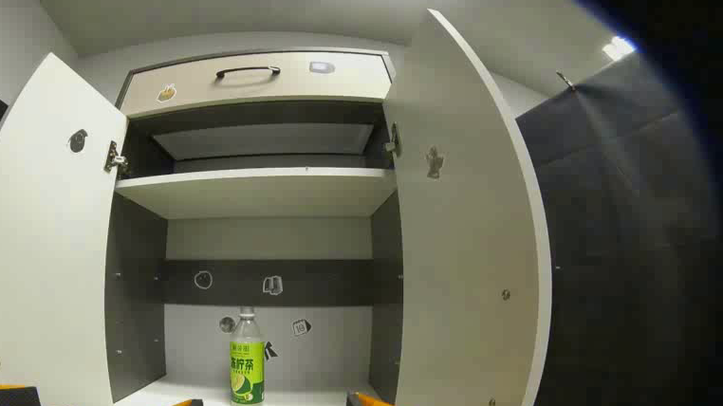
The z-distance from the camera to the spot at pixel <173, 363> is 512 mm.
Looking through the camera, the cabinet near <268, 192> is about 525 mm away.
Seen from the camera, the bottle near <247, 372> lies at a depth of 408 mm.
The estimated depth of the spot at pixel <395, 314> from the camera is 511 mm.
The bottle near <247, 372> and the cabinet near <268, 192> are 366 mm apart.
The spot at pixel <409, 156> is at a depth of 429 mm.
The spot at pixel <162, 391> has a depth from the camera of 389 mm.
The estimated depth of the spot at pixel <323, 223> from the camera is 729 mm.
